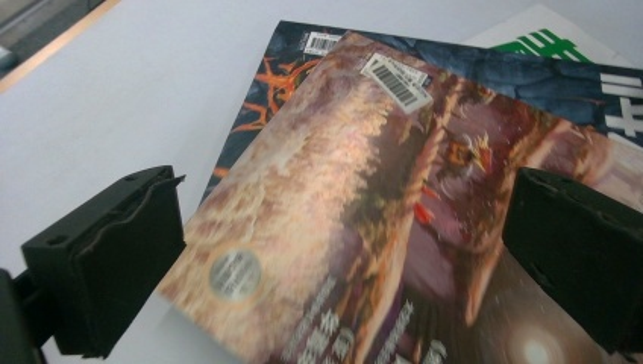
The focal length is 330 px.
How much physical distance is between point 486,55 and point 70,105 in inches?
11.48

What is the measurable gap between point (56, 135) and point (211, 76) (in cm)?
11.4

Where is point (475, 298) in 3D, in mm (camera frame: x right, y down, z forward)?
(67, 51, 142)

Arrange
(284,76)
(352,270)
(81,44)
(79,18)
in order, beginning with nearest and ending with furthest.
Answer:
1. (352,270)
2. (284,76)
3. (81,44)
4. (79,18)

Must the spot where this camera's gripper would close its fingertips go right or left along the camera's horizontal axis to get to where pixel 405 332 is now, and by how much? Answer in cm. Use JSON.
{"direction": "right", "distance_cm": 2.6}

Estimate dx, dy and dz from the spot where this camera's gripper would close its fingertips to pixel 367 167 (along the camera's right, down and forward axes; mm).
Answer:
(14, -9, 58)

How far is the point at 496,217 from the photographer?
0.515ft

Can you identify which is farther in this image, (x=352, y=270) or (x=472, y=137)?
(x=472, y=137)

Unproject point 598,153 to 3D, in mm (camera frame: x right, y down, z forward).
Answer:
(144, -14, 170)

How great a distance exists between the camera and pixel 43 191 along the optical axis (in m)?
0.209

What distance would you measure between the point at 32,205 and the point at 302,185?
0.581ft

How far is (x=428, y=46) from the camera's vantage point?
21.5cm

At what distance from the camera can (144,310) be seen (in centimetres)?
17.5

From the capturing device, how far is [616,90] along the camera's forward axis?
0.634ft

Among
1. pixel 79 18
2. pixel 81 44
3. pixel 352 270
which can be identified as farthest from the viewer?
pixel 79 18

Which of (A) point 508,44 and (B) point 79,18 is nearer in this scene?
(A) point 508,44

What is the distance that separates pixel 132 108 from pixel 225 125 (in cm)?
7.2

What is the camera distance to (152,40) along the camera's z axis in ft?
0.867

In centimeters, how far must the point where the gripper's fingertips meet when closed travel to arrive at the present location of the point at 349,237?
4.9

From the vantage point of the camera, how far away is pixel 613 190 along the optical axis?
0.529ft

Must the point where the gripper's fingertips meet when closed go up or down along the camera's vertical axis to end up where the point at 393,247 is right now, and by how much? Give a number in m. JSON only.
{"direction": "down", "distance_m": 0.029}

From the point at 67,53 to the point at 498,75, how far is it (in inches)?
12.65

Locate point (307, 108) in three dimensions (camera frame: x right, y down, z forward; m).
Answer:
(-0.008, -0.042, 0.188)

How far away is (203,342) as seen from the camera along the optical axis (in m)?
0.168

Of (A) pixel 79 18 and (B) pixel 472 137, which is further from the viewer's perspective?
(A) pixel 79 18

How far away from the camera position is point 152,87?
0.796 feet

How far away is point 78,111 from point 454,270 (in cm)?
26.8
